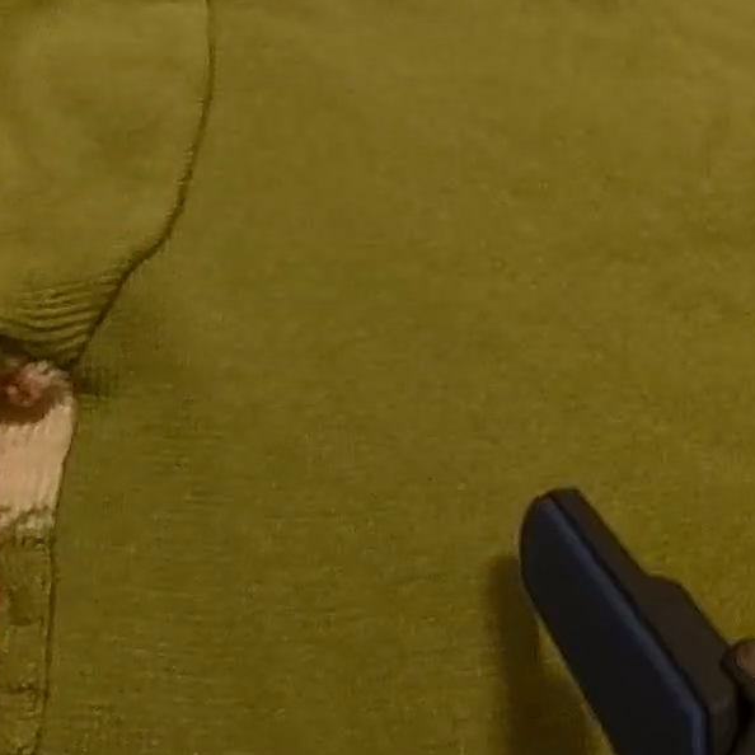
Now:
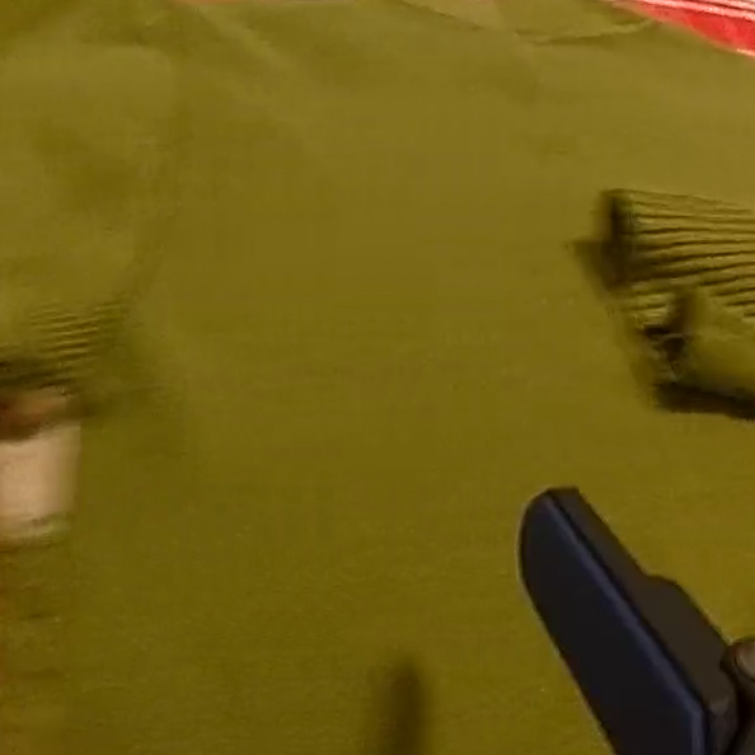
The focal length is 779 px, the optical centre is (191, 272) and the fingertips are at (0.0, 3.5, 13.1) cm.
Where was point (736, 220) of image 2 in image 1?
out of view
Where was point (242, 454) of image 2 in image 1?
[265, 421]
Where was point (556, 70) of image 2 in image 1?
out of view
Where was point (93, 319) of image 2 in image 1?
[101, 287]
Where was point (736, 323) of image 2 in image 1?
out of view
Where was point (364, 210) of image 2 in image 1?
[416, 142]
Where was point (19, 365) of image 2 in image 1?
[19, 342]
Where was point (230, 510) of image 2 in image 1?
[249, 486]
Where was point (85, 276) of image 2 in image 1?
[96, 242]
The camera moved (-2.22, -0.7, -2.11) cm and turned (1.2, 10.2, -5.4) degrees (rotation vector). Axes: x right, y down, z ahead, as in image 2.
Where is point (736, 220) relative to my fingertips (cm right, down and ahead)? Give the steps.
Same point in image 1: out of view, so can't triangulate
Estimated depth ≈ 20.1 cm
Right of the camera ≈ 17.2 cm
Down from the camera ≈ -1.6 cm
From the fingertips = (right, down, depth) − fingertips = (17.2, -1.6, 20.1) − (0.0, 3.5, 13.1) = (17.2, -5.1, 7.0) cm
Is that point where the fingertips would close? no
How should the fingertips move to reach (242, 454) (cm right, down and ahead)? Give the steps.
Same point in image 1: (265, 421)
Lens distortion: small
Without the rotation = (265, 421) rotated by (-1.2, -10.2, 5.4) degrees = (111, 438)
Parallax in x = 111 − 242 = -131 px
Pixels from centre = 111 − 191 = -80 px
Depth = (focal length × move right − pixels from centre × move ahead) / parallax = (779 × (-2.22) − (-80) × (-2.11)) / (-131) = (-1729.38 − 168.8) / (-131) = -1898.18 / (-131) = 14.5 cm
Right of the camera = (x − centre x) × depth / focal length = (242 − 191) × 14.5 / 779 = 0.9 cm
Down from the camera = (y − centre y) × depth / focal length = (454 − 272) × 14.5 / 779 = 3.4 cm
From the fingertips = (right, down, depth) − fingertips = (0.9, 3.4, 14.5) − (0.0, 3.5, 13.1) = (0.9, -0.1, 1.4) cm
Is that point where the fingertips would close? maybe
